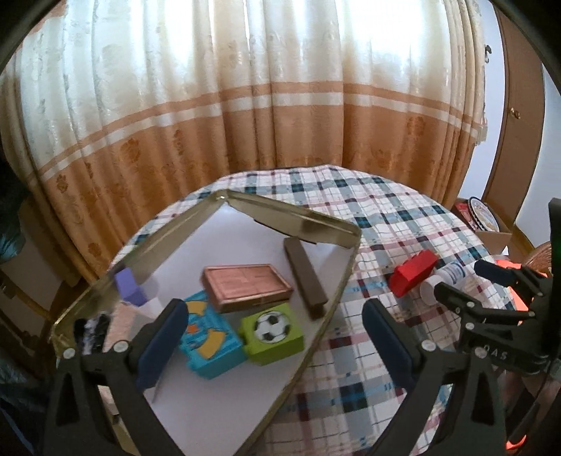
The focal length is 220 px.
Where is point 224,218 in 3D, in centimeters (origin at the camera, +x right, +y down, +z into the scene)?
(-6.7, -3.0, 28.6)

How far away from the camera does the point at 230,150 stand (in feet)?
1.831

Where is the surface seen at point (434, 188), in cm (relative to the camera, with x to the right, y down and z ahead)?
(60.4, -19.5, 62.7)

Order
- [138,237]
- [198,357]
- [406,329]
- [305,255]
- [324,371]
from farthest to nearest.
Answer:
[138,237] → [305,255] → [324,371] → [198,357] → [406,329]

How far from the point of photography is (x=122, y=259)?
0.183m

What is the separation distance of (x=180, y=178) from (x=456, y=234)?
66.2 centimetres

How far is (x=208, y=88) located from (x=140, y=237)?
405 mm

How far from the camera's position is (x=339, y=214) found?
31.0 cm

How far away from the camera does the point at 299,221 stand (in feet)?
0.824

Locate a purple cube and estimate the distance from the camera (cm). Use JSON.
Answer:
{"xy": [130, 288], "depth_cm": 16.2}

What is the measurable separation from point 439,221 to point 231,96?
54.1 centimetres

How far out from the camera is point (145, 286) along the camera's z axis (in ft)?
0.690

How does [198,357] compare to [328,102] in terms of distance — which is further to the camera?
[328,102]

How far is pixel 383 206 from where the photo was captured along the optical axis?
31.3cm

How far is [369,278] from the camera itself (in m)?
0.220

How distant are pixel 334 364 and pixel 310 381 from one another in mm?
25

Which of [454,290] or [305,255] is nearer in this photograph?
[454,290]

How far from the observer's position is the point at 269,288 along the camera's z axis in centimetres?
18.1
